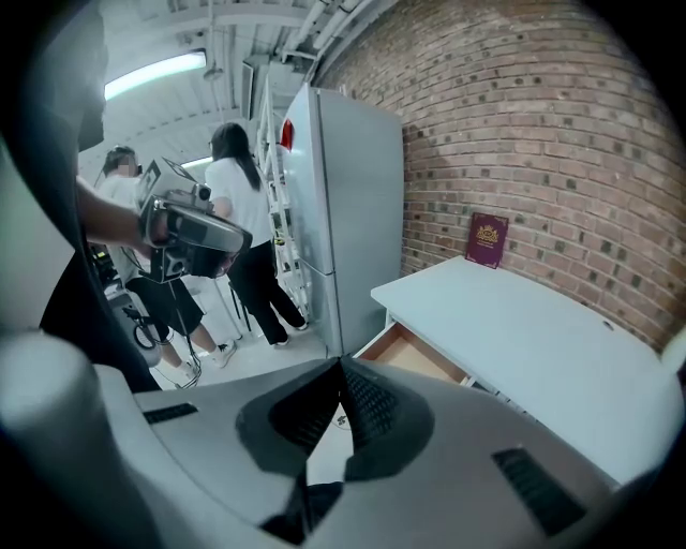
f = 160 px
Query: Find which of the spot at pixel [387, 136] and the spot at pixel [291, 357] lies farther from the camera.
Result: I think the spot at pixel [291, 357].
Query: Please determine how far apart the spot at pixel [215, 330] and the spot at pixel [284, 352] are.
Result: It comes to 821 mm.
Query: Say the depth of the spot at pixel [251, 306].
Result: It's 974 mm away.
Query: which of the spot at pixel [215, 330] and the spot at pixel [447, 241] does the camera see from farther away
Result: The spot at pixel [215, 330], I'd say.
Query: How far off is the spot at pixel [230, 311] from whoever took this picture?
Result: I'd estimate 1564 mm.
